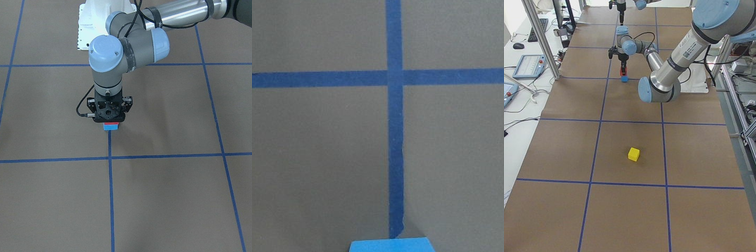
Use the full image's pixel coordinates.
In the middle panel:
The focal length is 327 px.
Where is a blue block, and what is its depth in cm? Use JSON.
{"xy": [391, 248], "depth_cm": 19.7}
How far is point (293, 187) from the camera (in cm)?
21.5
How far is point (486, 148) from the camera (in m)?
0.212
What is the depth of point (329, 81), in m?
0.213
